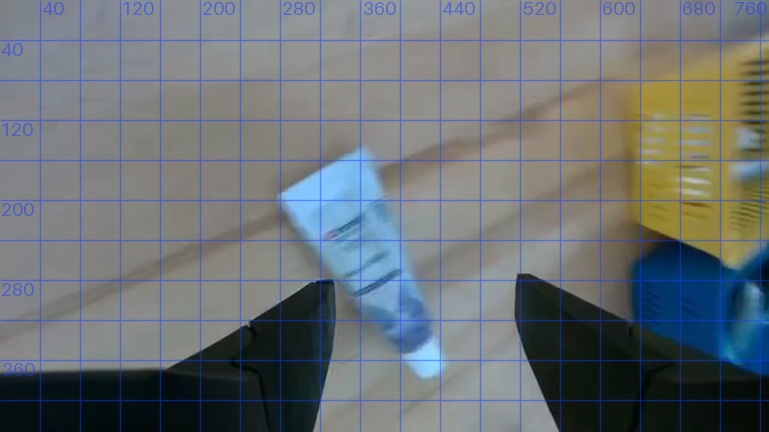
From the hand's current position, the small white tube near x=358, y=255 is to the left.
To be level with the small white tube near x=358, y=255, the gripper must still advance 3.8 centimetres.
